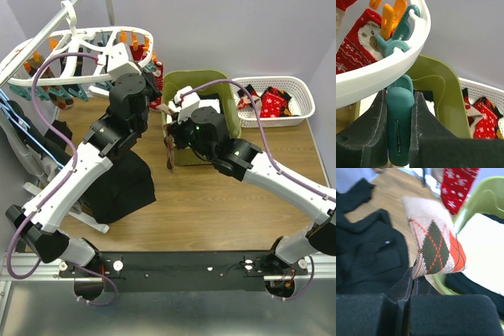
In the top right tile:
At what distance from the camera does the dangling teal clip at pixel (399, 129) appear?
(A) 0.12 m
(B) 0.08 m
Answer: A
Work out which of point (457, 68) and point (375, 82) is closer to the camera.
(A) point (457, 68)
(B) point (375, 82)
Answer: B
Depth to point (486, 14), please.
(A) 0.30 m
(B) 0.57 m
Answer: B
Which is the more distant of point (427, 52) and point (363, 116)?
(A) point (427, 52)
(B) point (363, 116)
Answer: A
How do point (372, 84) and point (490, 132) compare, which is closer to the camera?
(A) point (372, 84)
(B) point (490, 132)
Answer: A
